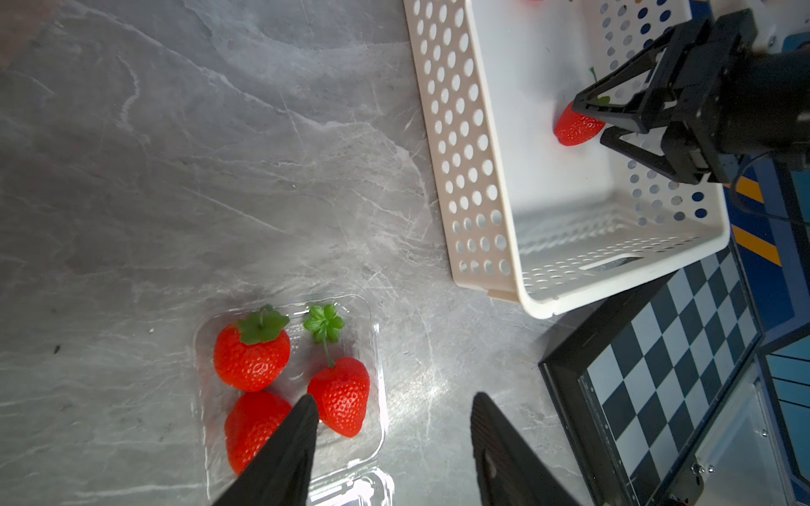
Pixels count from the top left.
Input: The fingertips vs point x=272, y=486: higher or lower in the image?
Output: higher
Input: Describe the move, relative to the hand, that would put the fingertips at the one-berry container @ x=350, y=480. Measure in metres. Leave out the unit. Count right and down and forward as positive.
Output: -0.033, 0.137, 0.046
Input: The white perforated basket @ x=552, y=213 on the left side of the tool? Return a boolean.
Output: false
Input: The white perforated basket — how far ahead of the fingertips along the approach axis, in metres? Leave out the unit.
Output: 0.210
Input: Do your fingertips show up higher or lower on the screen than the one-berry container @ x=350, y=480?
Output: higher
